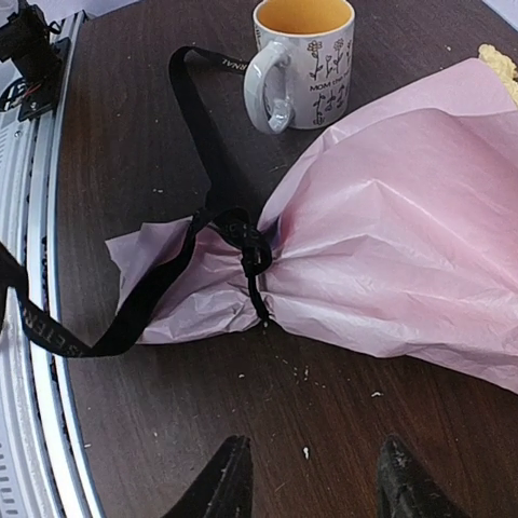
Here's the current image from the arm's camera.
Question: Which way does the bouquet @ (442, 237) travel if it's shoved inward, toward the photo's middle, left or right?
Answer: Left.

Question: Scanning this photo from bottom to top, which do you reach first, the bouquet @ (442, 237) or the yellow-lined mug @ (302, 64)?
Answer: The bouquet.

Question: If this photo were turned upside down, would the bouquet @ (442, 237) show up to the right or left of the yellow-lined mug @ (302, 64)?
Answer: Left.

